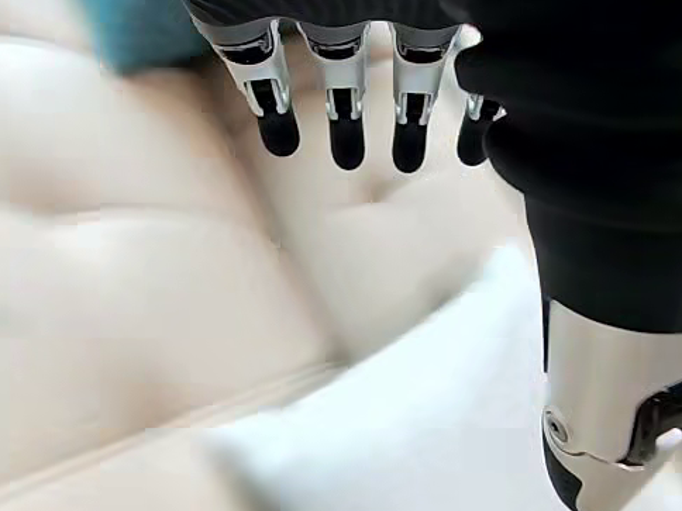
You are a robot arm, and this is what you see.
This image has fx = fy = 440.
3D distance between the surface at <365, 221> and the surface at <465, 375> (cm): 26
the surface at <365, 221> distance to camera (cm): 56
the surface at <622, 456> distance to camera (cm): 7
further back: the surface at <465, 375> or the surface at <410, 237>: surface at <410, 237>
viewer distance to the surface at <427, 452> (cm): 33
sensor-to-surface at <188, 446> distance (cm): 37
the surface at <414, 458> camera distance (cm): 32
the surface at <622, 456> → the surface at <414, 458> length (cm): 28
